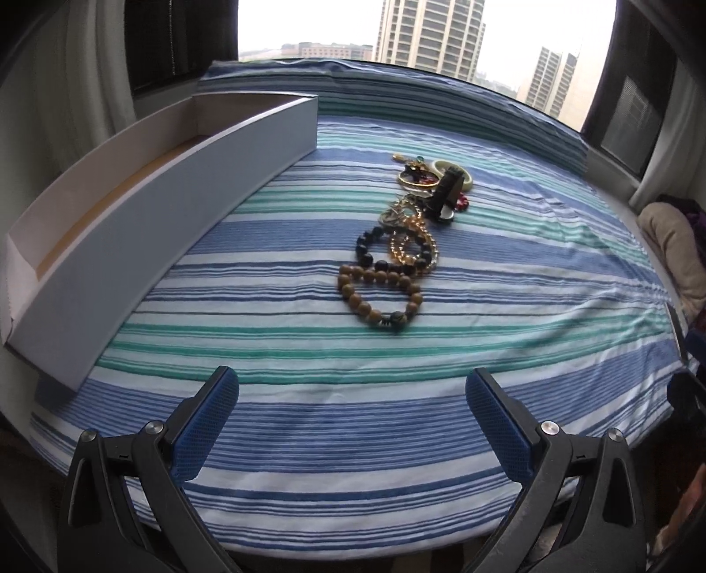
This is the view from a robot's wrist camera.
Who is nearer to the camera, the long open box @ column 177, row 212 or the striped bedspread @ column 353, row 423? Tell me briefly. The striped bedspread.
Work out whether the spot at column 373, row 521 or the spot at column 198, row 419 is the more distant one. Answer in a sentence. The farther one is the spot at column 373, row 521.
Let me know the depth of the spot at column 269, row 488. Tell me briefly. 14.2 cm or so.
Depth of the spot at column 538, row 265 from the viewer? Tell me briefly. Roughly 30.0 cm.
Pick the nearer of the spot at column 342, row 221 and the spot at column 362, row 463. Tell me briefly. The spot at column 362, row 463, I think.
